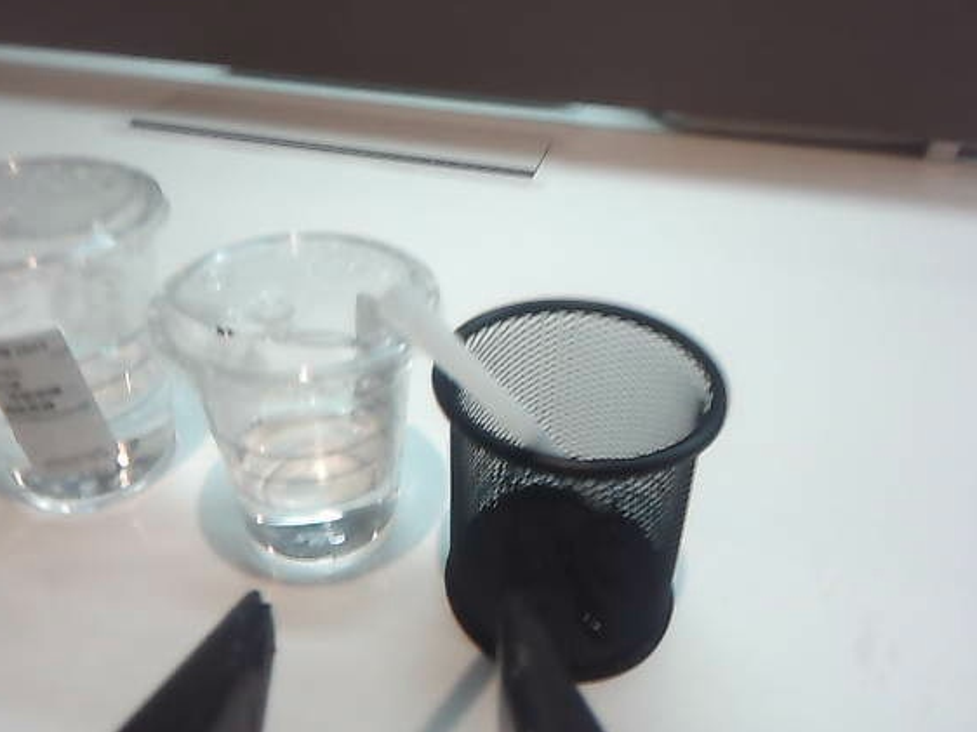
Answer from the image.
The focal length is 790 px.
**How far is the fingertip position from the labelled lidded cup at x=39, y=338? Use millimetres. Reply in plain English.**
Distance from the claw tips to the labelled lidded cup at x=39, y=338 is estimated at 222 mm.

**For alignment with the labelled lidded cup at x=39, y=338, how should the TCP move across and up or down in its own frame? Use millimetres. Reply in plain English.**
To line the gripper up with the labelled lidded cup at x=39, y=338 in its own frame, it should move 139 mm to the left and 66 mm down.

